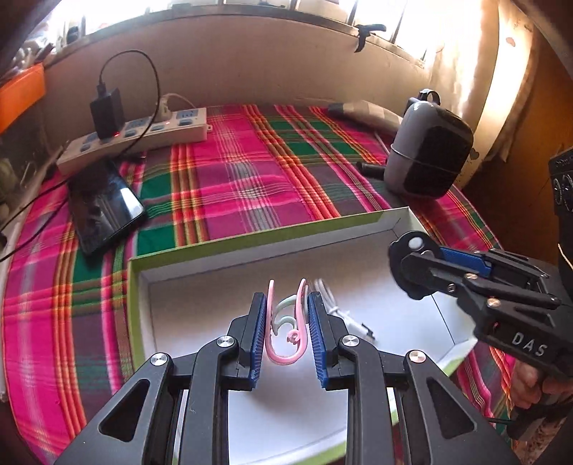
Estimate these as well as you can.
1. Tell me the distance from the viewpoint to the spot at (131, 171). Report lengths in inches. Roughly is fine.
8 inches
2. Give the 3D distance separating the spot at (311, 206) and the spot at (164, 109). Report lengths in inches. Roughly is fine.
10 inches
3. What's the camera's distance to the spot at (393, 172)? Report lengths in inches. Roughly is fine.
9 inches
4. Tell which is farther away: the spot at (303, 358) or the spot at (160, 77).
the spot at (160, 77)
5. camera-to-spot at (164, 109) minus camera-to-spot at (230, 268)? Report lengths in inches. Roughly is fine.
3 inches
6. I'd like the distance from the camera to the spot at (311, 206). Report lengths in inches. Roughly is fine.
9 inches
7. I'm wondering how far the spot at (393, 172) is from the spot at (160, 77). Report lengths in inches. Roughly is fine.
17 inches
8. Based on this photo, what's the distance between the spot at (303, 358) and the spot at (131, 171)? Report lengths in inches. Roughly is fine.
11 inches
